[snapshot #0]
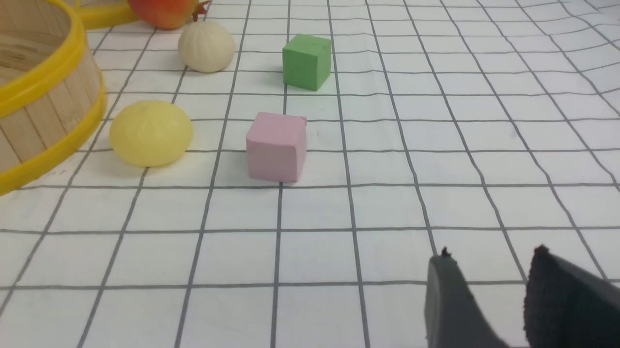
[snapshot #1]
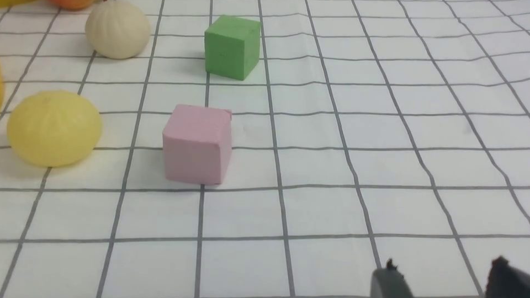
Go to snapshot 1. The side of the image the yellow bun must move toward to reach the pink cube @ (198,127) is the right.
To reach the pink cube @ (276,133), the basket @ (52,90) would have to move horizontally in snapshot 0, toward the right.
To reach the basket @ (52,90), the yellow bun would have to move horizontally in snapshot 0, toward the left.
